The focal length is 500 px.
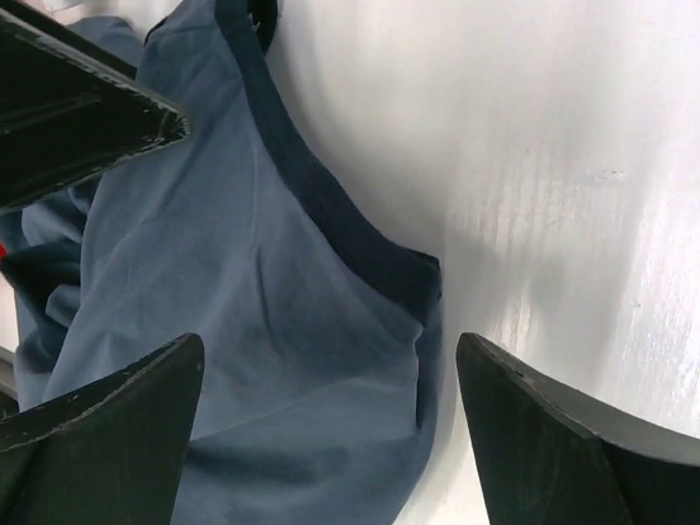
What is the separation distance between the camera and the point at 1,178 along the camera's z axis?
15.9 cm

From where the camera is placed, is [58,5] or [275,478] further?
[58,5]

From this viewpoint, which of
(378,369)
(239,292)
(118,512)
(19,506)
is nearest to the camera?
(19,506)

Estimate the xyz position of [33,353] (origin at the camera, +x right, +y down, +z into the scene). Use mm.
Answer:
(-162, 46, 248)

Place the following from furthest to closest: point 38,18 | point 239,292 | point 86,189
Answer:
point 86,189
point 38,18
point 239,292

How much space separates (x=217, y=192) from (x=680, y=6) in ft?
0.569

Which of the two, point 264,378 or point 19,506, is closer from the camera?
point 19,506

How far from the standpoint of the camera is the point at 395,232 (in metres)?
0.219

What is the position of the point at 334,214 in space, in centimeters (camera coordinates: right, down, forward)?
(-0.6, -1.7, 17.6)

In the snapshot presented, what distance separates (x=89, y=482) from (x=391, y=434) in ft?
0.435

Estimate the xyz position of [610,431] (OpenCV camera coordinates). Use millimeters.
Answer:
(43, 28, 81)

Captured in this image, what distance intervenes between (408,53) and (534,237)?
92mm

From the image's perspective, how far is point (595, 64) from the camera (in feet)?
0.578

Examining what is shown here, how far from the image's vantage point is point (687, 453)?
0.072 meters

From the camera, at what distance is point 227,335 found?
18.6 cm

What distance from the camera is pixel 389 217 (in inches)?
8.62

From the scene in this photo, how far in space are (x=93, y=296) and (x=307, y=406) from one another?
10.5 centimetres

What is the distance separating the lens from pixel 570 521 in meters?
0.077

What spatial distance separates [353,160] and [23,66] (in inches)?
5.01

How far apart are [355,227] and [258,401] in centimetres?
7.3

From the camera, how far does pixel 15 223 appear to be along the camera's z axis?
0.312 metres

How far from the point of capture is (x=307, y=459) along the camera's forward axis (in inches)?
8.02
